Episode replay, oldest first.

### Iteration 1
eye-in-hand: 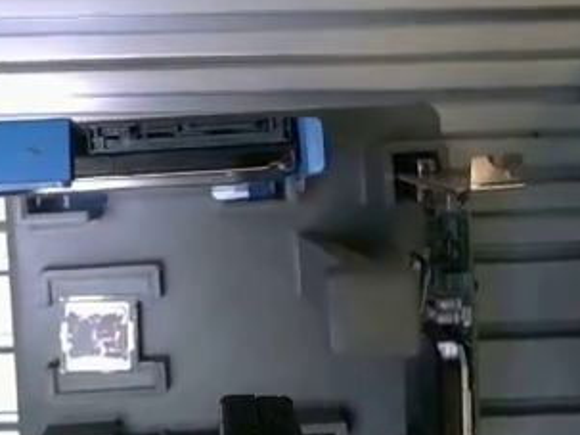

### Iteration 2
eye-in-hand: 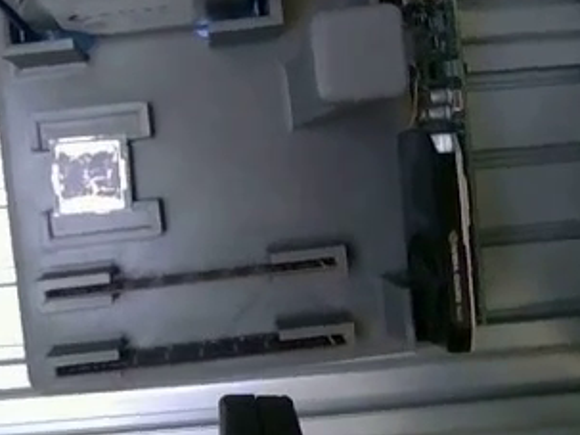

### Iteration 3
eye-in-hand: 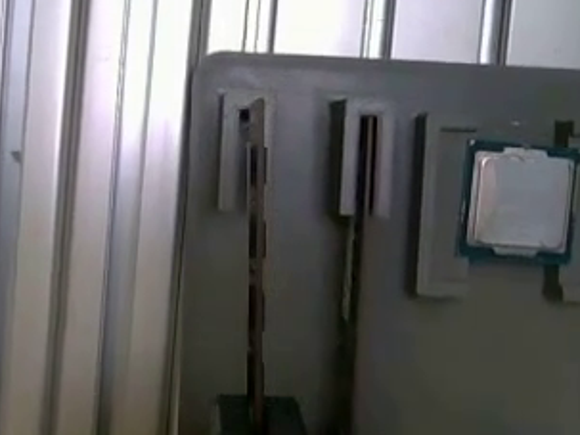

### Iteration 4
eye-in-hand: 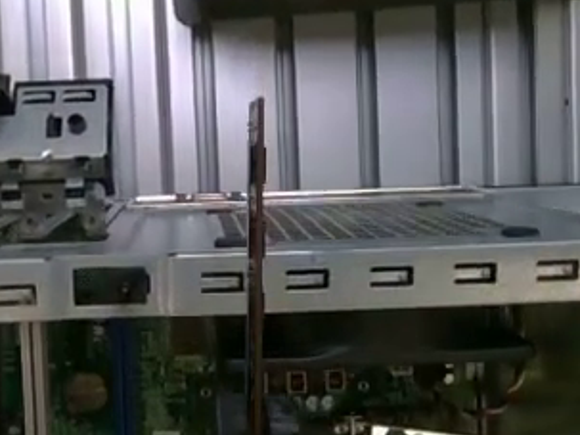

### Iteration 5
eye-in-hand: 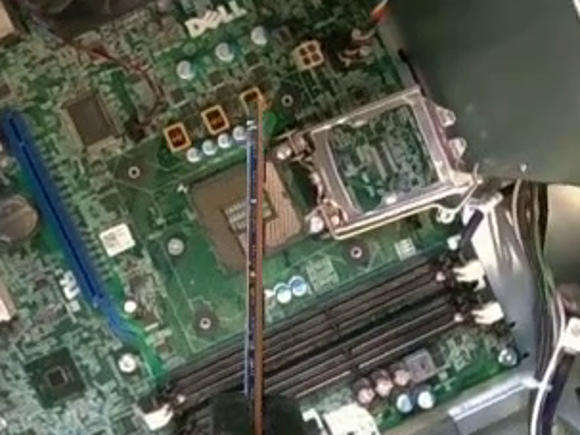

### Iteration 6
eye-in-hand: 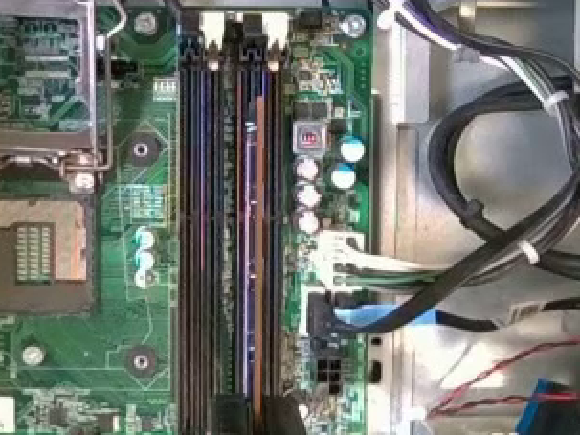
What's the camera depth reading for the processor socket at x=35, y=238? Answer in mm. 257 mm from the camera.
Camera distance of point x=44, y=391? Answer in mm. The depth is 264 mm.
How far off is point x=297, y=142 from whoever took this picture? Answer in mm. 260 mm or so.
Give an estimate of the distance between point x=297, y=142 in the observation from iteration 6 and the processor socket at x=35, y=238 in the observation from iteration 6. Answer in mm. About 97 mm, straight-line.
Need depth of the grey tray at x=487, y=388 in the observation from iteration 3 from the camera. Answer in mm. It's 262 mm away.
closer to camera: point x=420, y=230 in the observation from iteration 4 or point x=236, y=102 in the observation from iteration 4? Closer: point x=420, y=230 in the observation from iteration 4
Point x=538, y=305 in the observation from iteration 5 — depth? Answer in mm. 360 mm.
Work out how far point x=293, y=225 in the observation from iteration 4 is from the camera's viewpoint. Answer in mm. Estimated at 260 mm.
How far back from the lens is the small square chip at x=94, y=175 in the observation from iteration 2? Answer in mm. About 348 mm from the camera.
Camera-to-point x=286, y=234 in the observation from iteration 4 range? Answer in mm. Depth: 237 mm.
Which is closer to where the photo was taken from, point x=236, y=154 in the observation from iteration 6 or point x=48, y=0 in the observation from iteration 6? Point x=48, y=0 in the observation from iteration 6 is closest.
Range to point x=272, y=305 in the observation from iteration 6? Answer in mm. Maybe 267 mm.
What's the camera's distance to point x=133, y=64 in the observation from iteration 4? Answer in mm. Roughly 350 mm from the viewpoint.
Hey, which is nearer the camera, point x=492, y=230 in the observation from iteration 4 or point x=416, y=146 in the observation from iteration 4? point x=492, y=230 in the observation from iteration 4
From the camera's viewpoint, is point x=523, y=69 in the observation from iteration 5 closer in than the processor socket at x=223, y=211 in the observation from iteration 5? yes
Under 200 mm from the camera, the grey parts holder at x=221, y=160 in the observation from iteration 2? no
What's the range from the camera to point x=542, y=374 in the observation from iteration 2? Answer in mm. Estimated at 401 mm.
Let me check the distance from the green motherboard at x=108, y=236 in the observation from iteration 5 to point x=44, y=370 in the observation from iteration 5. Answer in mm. The distance is about 67 mm.
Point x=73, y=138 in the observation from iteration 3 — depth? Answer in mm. Depth: 242 mm.
